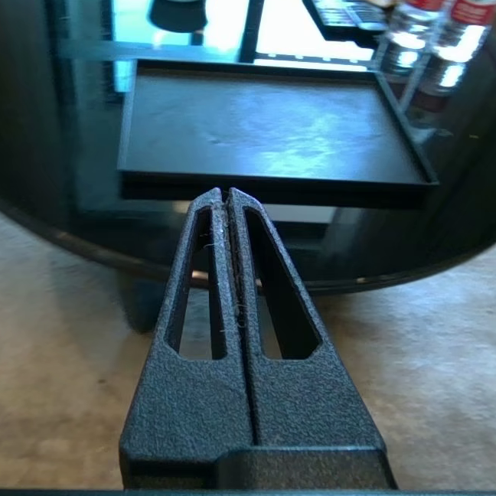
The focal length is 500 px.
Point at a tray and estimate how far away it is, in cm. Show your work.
Position in the image: (292, 135)
Endpoints: (122, 128), (411, 140)
Span in the image = sqrt((411 - 122)**2 + (140 - 128)**2) = 289 px
True span ~ 35.8 cm
Distance from the camera = focal length * true span / span in the image = 500 * 35.8 / 289 = 61.9 cm
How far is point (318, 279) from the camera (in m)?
0.474
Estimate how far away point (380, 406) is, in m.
0.849
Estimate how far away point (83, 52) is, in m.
0.740
